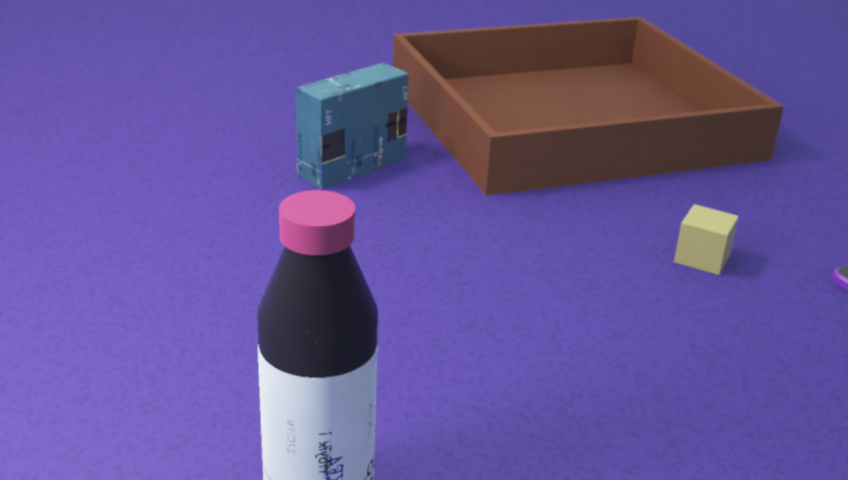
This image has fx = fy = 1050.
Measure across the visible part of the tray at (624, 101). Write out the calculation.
Physical span ~ 28.5 cm
Edges: (419, 116), (761, 92)
Apparent span = sqrt((761 - 419)**2 + (116 - 92)**2) = 343 px
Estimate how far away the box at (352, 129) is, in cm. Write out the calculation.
Physical span ~ 7.8 cm
Edges: (351, 72), (353, 176)
Apparent span = sqrt((353 - 351)**2 + (176 - 72)**2) = 104 px
Distance from the camera = focal length * physical span / apparent span = 1050 * 7.8 / 104 = 78.8 cm
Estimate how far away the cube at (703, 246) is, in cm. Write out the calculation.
Physical span ~ 4.1 cm
Edges: (698, 268), (713, 210)
Apparent span = sqrt((713 - 698)**2 + (268 - 210)**2) = 60 px
Distance from the camera = focal length * physical span / apparent span = 1050 * 4.1 / 60 = 71.8 cm
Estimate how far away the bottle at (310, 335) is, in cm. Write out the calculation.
Physical span ~ 4.9 cm
Edges: (258, 335), (376, 335)
Apparent span = 376 - 258 = 118 px
Distance from the camera = focal length * physical span / apparent span = 1050 * 4.9 / 118 = 43.6 cm
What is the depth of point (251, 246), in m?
0.71
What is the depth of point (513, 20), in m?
1.16
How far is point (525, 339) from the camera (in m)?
0.63
